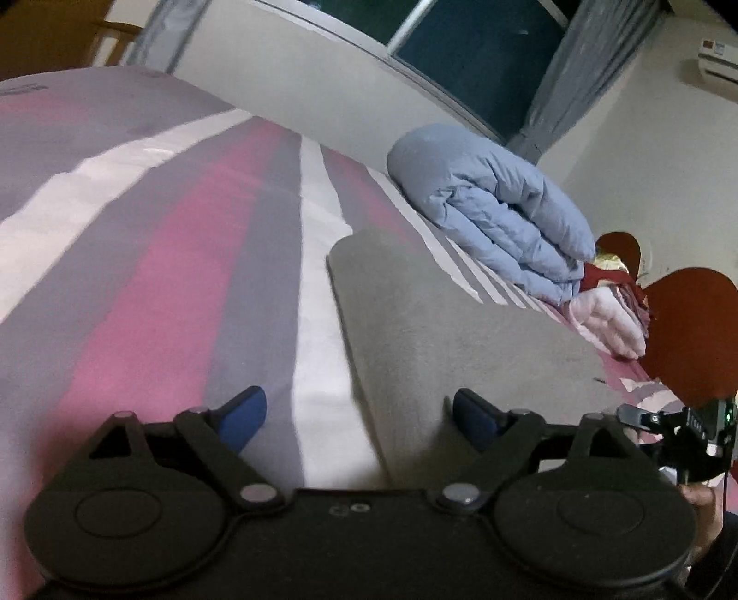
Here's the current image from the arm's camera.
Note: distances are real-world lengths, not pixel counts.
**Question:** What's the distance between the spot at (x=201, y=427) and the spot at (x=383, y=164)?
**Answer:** I get 154 cm.

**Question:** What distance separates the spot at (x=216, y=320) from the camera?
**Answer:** That's 16 cm.

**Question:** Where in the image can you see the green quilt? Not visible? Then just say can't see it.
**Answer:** can't see it

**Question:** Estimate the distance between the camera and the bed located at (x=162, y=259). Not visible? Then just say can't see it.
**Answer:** Estimated at 17 cm.

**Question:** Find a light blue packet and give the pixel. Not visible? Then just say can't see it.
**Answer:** can't see it

